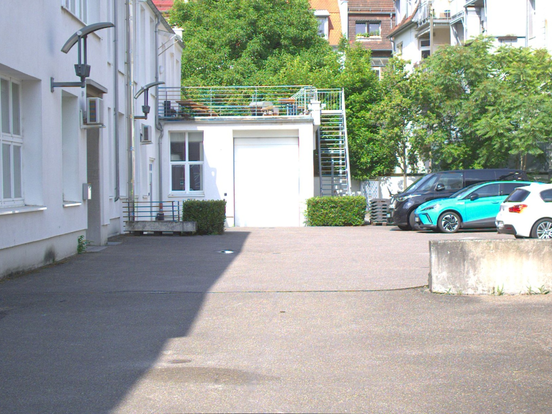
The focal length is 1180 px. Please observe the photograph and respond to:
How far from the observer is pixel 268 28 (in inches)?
2907

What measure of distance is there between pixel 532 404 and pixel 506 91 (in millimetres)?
42451

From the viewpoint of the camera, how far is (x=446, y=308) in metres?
13.5

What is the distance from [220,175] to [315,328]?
3231cm

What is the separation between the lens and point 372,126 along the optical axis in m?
54.5

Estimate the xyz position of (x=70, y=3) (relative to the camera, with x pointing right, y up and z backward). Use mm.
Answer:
(-3810, 3754, -21833)

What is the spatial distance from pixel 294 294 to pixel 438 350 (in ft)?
14.8

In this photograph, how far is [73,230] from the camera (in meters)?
21.9

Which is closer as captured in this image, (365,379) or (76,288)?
(365,379)

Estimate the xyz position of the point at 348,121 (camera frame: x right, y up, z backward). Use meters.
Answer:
(3.22, 3.75, -52.56)

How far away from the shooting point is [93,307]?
554 inches

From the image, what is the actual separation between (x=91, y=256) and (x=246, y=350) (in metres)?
12.0

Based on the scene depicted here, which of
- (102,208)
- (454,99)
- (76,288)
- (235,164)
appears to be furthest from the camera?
(454,99)

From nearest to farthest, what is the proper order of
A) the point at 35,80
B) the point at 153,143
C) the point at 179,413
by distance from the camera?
the point at 179,413
the point at 35,80
the point at 153,143

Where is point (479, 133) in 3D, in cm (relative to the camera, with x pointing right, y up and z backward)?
(860, 308, -5028)

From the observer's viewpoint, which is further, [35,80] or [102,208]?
[102,208]

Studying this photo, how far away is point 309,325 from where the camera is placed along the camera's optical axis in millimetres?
12235

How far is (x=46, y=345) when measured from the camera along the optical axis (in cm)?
1106

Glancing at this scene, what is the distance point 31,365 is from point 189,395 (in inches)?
78.7

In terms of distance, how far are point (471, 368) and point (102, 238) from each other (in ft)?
61.2

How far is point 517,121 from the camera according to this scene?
50141 mm

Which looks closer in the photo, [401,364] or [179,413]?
[179,413]

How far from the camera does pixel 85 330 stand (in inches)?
477
